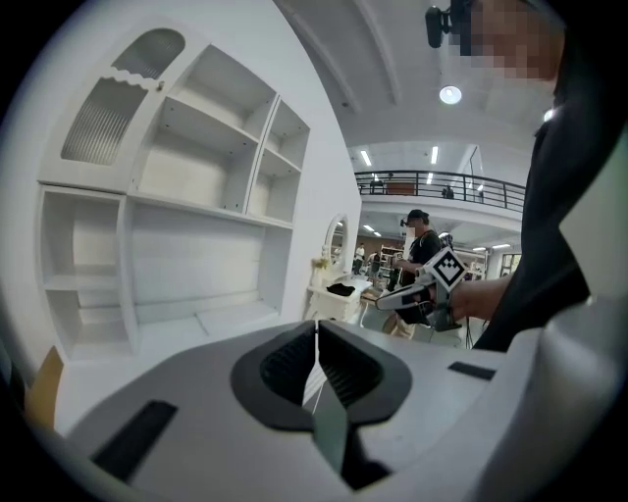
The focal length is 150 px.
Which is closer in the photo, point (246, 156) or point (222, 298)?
point (246, 156)

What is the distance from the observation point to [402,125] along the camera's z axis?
3477 mm

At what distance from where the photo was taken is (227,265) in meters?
0.73

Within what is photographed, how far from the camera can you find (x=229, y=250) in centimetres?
73.1

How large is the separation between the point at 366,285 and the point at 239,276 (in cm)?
155.5

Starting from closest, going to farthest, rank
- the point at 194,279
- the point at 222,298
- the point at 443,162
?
the point at 194,279 < the point at 222,298 < the point at 443,162

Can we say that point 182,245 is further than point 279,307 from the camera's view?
No

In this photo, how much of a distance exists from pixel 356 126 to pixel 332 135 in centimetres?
414.4

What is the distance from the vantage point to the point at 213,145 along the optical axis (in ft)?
1.66

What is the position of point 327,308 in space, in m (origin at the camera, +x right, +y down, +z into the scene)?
(0.114, 0.554, 1.346)

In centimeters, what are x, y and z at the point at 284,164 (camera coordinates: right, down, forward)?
(-15.6, -43.4, 67.6)

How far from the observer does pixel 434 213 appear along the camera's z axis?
3323mm

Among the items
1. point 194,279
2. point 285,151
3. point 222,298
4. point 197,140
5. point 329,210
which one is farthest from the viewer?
point 329,210

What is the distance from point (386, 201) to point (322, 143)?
11.101ft

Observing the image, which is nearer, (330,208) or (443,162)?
(330,208)

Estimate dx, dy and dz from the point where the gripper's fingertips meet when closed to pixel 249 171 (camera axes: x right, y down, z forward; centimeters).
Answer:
(-26.9, -37.0, 41.2)

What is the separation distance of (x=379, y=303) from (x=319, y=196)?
1242mm

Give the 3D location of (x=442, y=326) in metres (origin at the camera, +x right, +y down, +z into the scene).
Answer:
(0.254, 0.155, 0.223)

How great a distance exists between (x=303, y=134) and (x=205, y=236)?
79.0cm

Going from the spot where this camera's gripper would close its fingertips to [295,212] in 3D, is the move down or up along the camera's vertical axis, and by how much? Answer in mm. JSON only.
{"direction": "up", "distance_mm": 256}

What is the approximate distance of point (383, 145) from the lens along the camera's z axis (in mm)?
4271

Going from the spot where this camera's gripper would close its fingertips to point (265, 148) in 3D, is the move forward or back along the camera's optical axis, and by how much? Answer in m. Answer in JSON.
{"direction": "forward", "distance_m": 0.433}

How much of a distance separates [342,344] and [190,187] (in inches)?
30.94

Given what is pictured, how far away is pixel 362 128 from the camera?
402.8 cm

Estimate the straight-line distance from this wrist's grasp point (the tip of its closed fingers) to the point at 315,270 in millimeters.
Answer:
1370

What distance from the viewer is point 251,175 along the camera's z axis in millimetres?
523

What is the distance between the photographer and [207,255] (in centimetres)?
63.7
